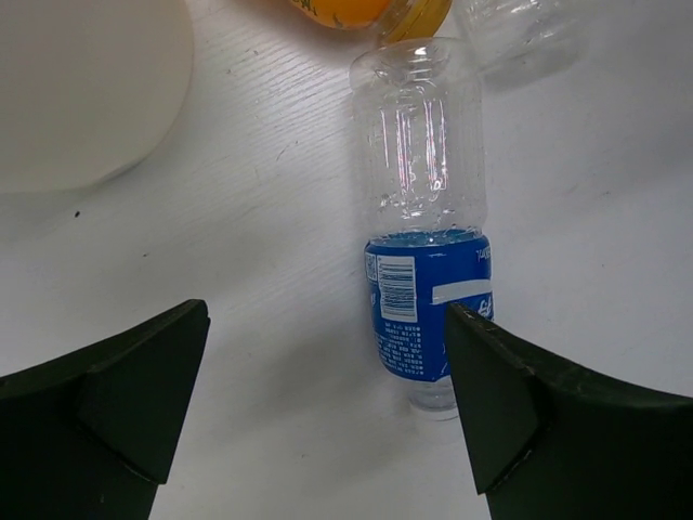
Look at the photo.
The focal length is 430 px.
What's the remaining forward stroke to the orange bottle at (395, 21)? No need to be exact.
15 centimetres
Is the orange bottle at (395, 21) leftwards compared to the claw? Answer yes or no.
no
